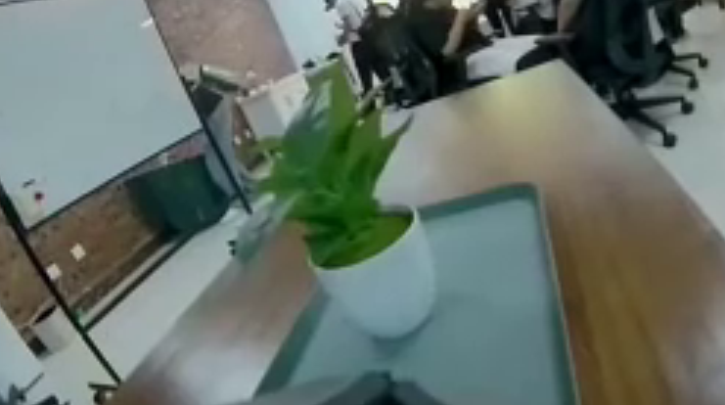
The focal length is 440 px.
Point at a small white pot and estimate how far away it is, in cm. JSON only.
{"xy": [391, 289], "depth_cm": 34.3}
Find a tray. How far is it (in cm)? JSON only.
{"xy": [494, 347], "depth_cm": 31.4}
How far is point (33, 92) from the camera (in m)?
1.550
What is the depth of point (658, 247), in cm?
33.1
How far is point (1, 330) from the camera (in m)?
1.964
